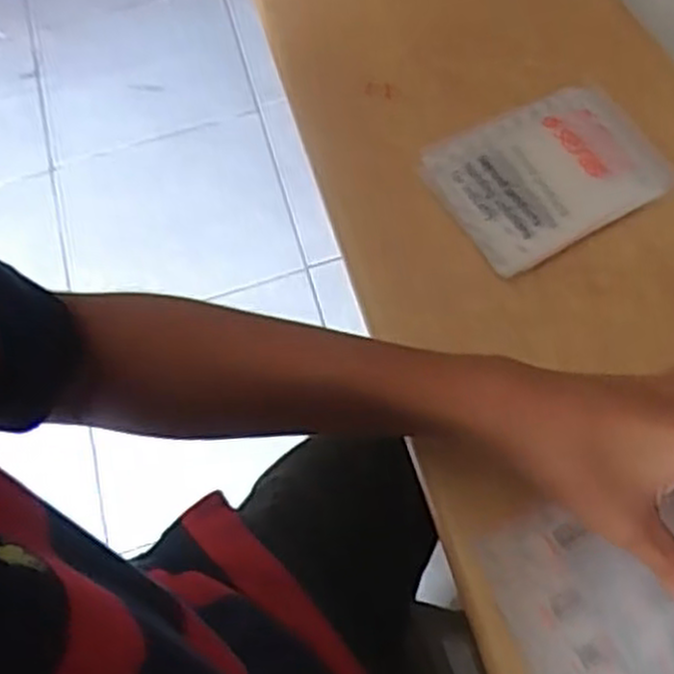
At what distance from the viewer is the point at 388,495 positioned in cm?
61.1

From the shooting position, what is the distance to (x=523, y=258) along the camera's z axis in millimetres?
429

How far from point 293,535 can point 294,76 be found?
32.9 centimetres

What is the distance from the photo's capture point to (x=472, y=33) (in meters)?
0.528

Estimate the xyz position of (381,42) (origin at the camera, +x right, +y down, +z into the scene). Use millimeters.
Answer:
(38, -195, 542)

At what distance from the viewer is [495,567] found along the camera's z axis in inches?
13.52

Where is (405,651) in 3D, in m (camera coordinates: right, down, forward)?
(0.057, 0.252, 0.585)

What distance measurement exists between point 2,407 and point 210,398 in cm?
8.9

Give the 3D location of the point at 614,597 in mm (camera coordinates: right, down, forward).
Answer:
(128, 121, 320)

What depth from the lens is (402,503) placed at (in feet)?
1.988

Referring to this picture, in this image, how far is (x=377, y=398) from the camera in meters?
0.327

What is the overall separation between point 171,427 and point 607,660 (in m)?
0.242

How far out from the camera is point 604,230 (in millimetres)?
424

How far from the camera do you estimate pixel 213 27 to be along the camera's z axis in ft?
5.955

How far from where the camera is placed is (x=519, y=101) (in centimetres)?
48.5
